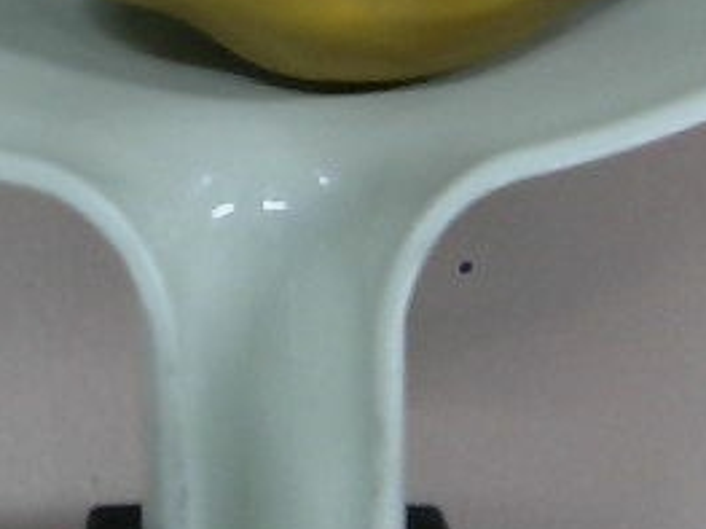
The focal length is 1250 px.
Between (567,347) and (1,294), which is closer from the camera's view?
(1,294)

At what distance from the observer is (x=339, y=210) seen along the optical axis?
0.145 m

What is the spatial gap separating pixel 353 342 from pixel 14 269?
0.278 feet

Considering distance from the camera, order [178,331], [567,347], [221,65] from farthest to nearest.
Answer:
1. [567,347]
2. [221,65]
3. [178,331]

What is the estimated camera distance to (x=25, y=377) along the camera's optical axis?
0.685 feet

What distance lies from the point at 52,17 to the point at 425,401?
98 mm

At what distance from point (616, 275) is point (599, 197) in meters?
0.015

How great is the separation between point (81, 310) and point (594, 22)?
0.319ft

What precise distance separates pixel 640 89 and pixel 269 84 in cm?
4.4

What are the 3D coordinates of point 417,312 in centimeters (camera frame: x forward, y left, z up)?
(21.8, -1.1, -0.8)

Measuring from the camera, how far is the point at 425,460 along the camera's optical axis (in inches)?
8.96

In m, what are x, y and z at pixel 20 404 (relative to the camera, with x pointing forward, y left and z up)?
(0.210, 0.056, -0.024)

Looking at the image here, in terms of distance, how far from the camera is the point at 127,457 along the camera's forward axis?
21.8cm

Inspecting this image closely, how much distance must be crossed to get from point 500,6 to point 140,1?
0.043 metres

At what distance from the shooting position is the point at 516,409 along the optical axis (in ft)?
0.746

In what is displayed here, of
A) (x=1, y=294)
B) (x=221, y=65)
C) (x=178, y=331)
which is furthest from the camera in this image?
(x=1, y=294)

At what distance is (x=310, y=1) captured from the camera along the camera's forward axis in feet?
0.459

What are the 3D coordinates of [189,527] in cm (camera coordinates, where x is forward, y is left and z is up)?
(13.6, 1.8, -2.8)

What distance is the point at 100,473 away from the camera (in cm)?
21.7

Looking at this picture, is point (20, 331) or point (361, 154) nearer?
point (361, 154)

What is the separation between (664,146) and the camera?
0.709 ft

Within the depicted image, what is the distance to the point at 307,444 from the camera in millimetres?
139

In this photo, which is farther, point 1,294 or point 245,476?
point 1,294
